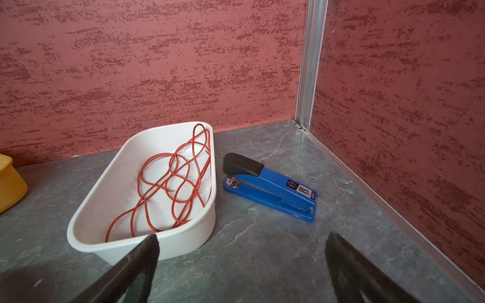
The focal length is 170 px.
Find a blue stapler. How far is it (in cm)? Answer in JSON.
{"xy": [272, 187], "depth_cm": 23.9}
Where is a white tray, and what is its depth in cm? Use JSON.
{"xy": [183, 240], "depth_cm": 18.3}
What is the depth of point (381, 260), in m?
0.192
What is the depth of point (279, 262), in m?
0.199
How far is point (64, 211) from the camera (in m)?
0.285
